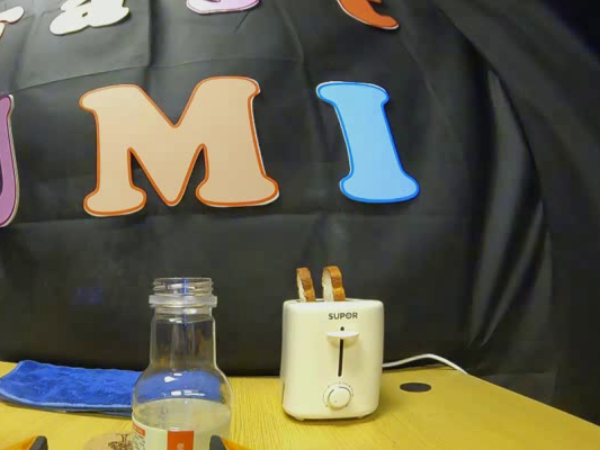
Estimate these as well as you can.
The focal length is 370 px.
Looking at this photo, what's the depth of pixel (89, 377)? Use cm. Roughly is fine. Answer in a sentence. The camera is separated from pixel (89, 377) by 41 centimetres.
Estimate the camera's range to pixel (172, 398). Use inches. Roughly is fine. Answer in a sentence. The camera is separated from pixel (172, 398) by 6 inches.
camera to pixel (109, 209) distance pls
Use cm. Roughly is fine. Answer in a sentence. From the lens, pixel (109, 209) is about 58 centimetres away.
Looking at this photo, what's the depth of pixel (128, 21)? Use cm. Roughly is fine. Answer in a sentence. In this image, the depth of pixel (128, 21) is roughly 71 centimetres.
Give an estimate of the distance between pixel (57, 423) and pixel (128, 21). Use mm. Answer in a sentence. Measured point to point, pixel (57, 423) and pixel (128, 21) are 970 millimetres apart.
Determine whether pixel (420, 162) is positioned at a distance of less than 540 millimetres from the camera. No.
